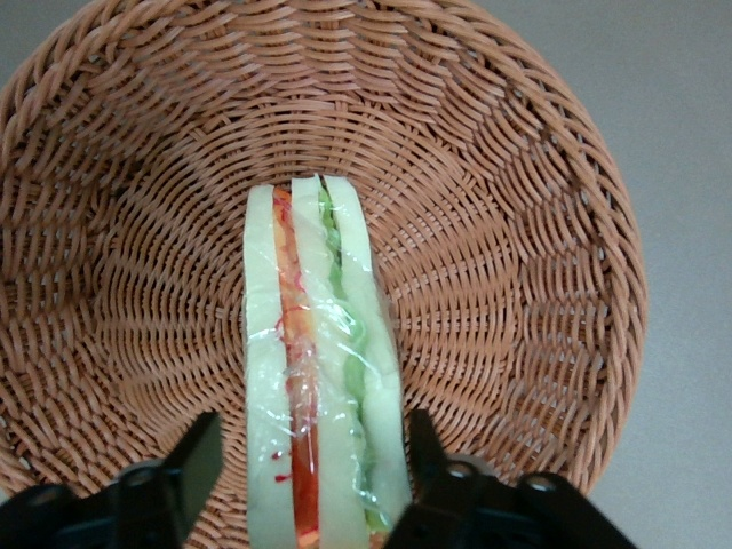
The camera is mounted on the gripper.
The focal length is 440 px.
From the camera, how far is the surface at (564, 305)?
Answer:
20.1 cm
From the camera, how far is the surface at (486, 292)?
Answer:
22.1 cm
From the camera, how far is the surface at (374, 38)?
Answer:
18.0 cm
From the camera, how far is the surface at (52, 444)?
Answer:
20.7 cm
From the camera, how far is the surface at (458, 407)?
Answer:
22.9 cm
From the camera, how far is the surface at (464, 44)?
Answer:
16.9 cm
